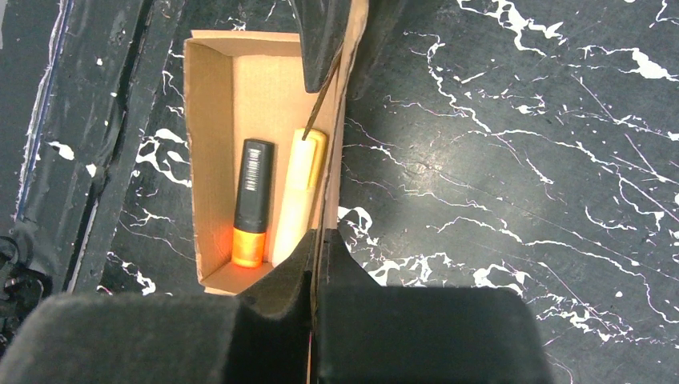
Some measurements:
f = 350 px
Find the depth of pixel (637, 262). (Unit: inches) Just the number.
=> 10.3
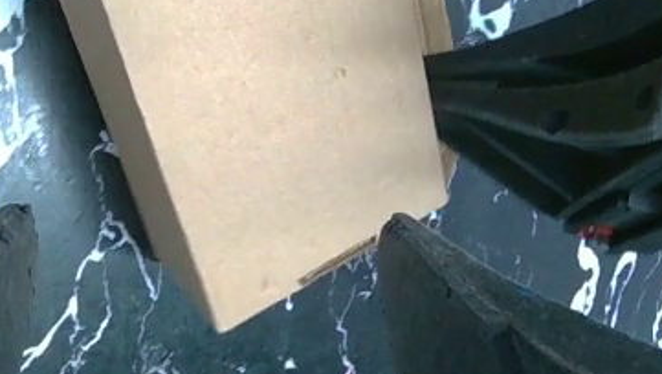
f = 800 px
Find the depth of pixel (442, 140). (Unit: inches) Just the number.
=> 11.5
